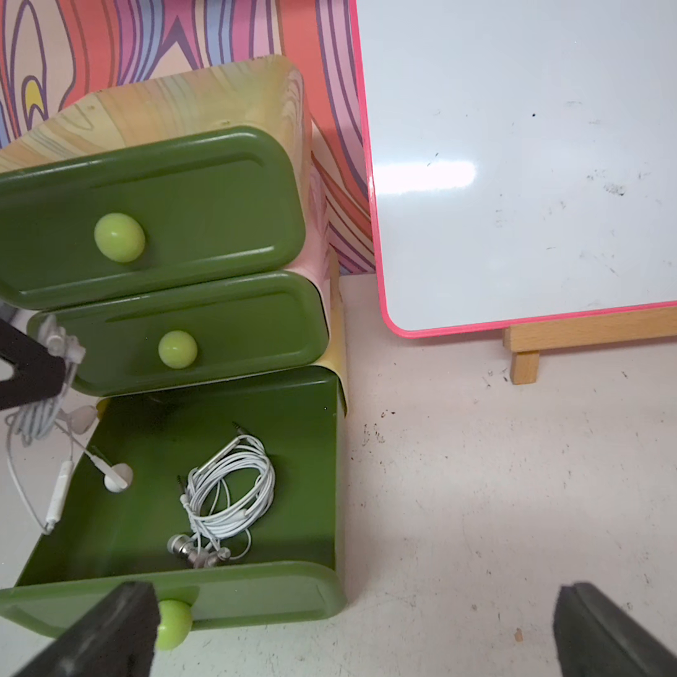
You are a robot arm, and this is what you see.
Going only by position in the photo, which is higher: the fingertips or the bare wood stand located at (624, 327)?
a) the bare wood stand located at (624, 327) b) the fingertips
a
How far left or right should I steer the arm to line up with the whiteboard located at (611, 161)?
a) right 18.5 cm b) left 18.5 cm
a
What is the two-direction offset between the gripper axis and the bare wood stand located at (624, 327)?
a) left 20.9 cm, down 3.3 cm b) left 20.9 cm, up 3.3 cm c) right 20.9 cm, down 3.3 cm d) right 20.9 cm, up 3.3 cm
c
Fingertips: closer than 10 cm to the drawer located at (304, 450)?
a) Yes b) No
b
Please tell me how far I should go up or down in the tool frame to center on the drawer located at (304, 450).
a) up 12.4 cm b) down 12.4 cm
b
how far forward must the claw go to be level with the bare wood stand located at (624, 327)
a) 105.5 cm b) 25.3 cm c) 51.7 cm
b
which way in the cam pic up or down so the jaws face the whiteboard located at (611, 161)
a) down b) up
b
